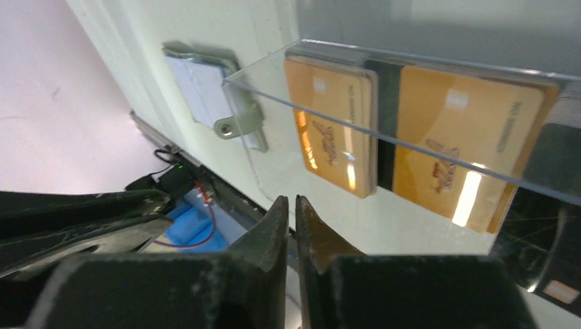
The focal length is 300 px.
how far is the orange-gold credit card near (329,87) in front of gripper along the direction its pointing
Still 53 mm.
